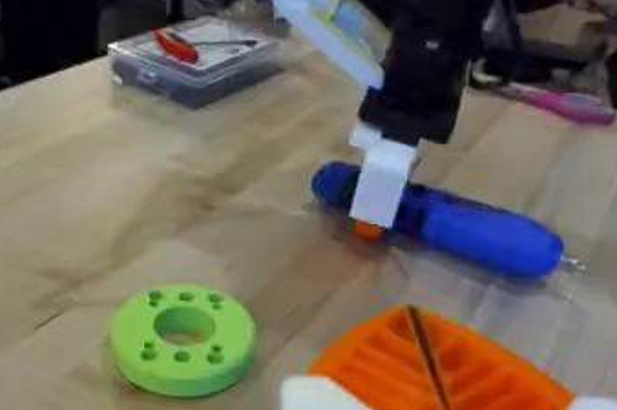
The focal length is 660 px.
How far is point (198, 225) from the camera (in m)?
0.539
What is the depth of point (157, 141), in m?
0.654
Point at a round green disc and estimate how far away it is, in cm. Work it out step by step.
Location: (183, 325)
Edge pixels: (110, 340), (254, 340)
Span in the image = 254 - 110 = 144 px
True span ≈ 8.6 cm
Distance = focal length × true span / span in the image = 660 × 8.6 / 144 = 39.4 cm
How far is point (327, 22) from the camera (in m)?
0.465
